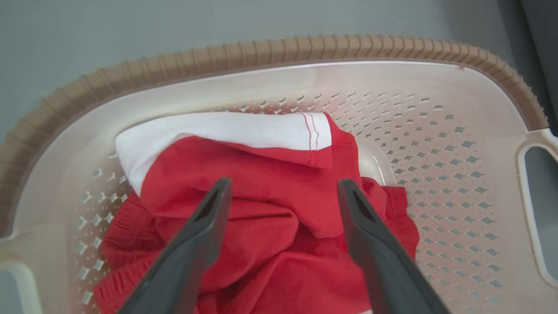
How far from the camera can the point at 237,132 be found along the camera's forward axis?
6.21 inches

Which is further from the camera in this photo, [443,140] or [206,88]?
[443,140]

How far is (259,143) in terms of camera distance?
0.164m

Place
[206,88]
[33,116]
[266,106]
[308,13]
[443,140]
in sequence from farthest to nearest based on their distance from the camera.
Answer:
[308,13], [443,140], [266,106], [206,88], [33,116]

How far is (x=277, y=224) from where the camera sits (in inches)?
6.47

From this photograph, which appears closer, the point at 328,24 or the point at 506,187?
the point at 506,187

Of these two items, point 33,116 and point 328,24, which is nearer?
point 33,116

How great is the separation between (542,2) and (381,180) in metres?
0.320

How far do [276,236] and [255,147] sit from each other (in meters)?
0.057

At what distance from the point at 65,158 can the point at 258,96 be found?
4.15 inches

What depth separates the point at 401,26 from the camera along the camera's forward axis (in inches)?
14.08

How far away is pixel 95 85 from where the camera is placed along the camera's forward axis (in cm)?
11.4

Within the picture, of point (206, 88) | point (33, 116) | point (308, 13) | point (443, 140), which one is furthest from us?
point (308, 13)

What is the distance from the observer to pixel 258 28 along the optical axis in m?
0.304

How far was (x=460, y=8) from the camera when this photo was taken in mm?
388

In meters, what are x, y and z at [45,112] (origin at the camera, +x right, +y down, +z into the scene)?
(-0.094, -0.018, 0.107)

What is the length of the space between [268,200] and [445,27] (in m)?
0.383

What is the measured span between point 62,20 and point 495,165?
0.399m

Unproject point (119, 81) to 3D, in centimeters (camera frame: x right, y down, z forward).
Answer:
(-7.0, -3.3, 12.0)

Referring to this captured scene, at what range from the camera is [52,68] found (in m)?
0.246

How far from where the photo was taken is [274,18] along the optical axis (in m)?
0.310

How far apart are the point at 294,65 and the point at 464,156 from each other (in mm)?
165

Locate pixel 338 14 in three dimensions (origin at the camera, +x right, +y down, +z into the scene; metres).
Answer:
(0.073, -0.174, 0.333)
